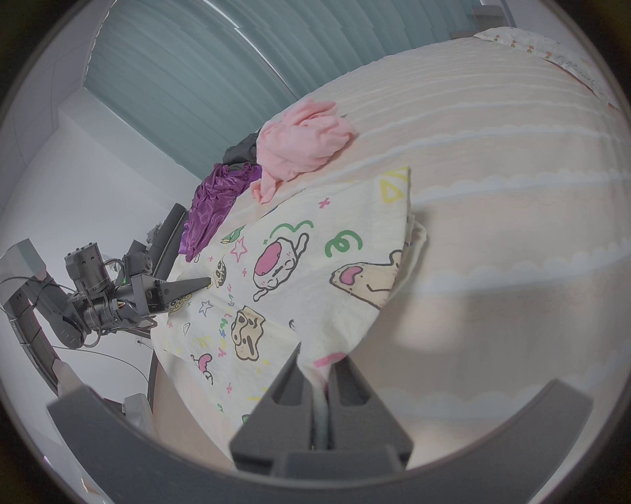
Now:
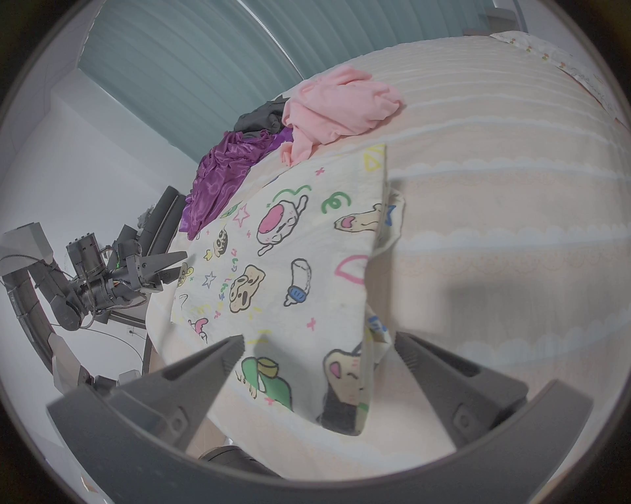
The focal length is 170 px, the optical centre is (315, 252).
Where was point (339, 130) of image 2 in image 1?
[296, 168]
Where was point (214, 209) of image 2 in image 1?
[205, 237]
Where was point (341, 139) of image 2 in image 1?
[299, 176]
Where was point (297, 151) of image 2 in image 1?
[264, 188]
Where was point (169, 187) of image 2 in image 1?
[176, 204]
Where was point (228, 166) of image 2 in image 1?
[216, 197]
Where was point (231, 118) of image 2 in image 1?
[232, 138]
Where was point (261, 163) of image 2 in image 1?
[244, 194]
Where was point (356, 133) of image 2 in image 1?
[310, 170]
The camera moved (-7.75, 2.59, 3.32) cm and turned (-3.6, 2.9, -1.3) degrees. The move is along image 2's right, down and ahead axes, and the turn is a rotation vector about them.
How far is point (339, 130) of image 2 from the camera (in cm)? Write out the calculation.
Same point in image 1: (296, 168)
Lens distortion: too large to triangulate
Depth by eye ~ 21.8 cm
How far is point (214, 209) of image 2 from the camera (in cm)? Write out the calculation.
Same point in image 1: (205, 237)
Lens distortion: too large to triangulate
Depth by eye ~ 34.2 cm
